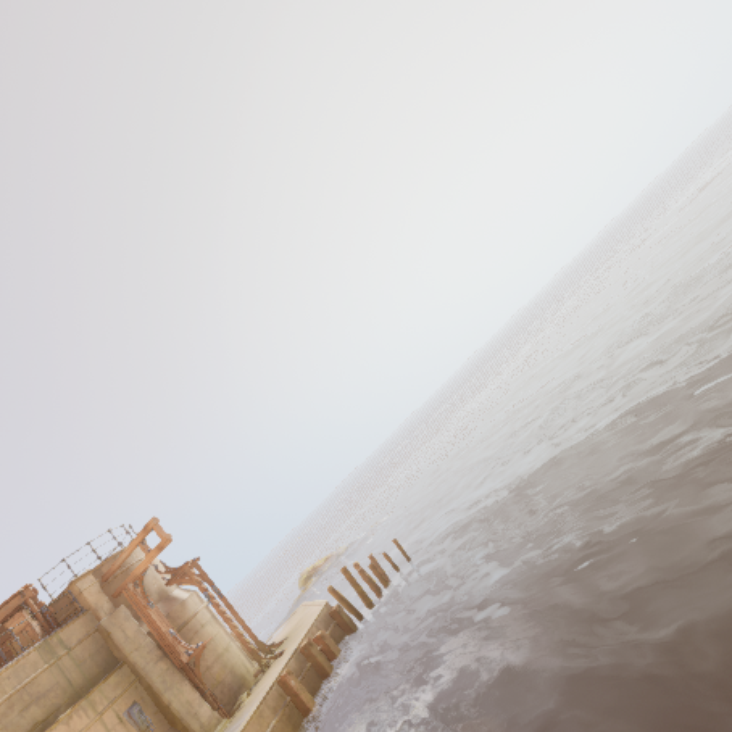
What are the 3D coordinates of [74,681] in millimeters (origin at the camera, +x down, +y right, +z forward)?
(9722, -9032, 15420)

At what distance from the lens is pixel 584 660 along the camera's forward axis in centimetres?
1057

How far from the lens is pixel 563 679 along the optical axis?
34.1ft

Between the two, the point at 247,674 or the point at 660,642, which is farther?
the point at 247,674

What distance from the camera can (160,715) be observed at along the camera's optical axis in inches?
647

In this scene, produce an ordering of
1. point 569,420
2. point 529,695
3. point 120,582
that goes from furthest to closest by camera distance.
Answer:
1. point 569,420
2. point 120,582
3. point 529,695

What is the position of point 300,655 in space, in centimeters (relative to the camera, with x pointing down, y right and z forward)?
(1028, -243, 1864)

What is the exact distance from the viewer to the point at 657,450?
15860mm

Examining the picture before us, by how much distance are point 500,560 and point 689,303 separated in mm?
17184

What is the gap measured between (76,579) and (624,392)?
890 inches

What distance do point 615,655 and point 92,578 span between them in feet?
54.0

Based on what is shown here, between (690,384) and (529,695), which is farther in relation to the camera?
(690,384)

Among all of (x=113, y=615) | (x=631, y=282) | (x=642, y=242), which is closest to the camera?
(x=113, y=615)

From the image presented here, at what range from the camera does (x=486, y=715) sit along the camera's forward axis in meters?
11.5

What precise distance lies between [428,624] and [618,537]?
26.4ft

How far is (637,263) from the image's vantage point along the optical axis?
60.5 m

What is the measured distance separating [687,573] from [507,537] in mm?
9566

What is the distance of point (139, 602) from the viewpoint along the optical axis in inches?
703

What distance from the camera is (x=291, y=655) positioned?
1827cm

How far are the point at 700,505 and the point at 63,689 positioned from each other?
17.8 m

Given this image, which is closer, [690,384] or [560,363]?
[690,384]

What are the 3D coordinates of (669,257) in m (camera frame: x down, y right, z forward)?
(-9.04, 24.65, 45.15)

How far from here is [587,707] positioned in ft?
30.5
